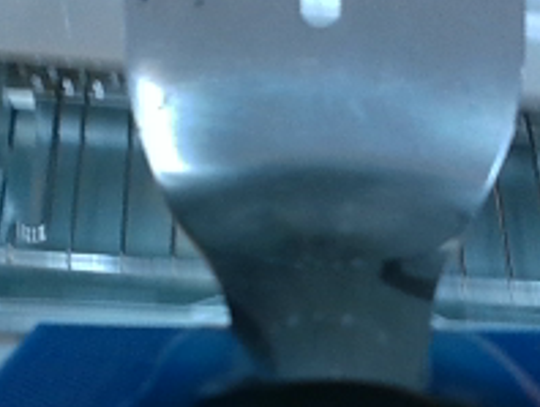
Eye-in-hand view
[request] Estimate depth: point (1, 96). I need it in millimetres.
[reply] Its depth is about 329 millimetres.
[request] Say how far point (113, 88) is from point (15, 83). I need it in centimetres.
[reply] It comes to 4.4 centimetres.
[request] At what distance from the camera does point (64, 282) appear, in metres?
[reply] The depth is 0.332 metres.
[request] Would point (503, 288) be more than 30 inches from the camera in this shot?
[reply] No.
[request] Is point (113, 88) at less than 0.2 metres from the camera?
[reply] No.
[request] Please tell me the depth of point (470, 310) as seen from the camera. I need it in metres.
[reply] Estimated at 0.355 metres.
